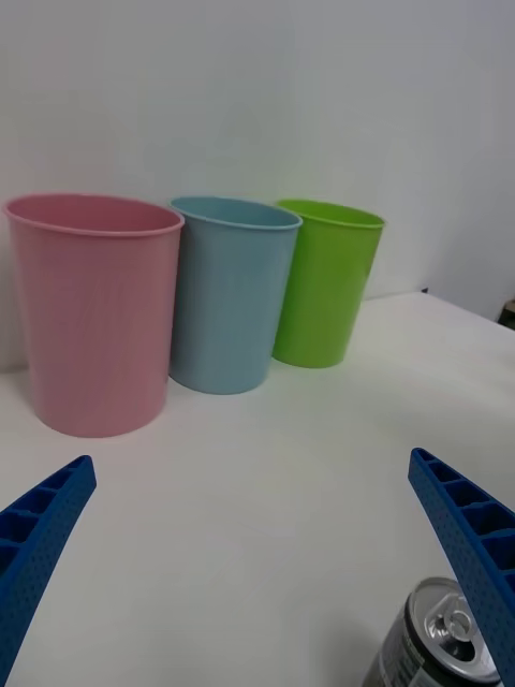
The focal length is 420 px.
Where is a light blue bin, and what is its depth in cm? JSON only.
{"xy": [233, 273], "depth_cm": 47.3}
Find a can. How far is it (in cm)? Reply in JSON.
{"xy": [437, 633], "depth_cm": 21.9}
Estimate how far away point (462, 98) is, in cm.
83.4
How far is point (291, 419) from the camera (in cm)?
53.4
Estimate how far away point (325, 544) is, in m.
0.374
